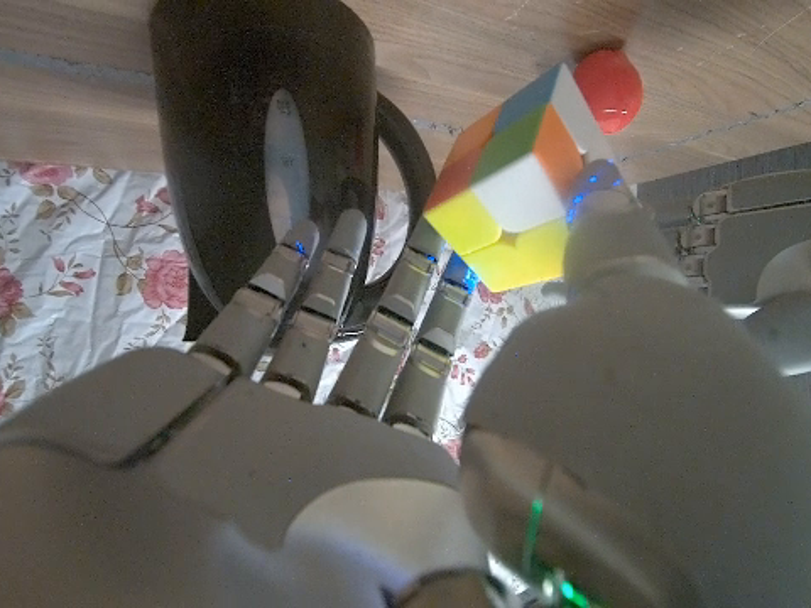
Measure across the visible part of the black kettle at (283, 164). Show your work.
Actual size: about 19.4 cm
Edge pixels: (168, 174), (425, 152)
Size in the image = sqrt((425 - 168)^2 + (174 - 152)^2) = 258 px
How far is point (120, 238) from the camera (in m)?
0.516
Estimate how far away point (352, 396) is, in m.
0.113
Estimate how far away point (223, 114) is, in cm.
21.8
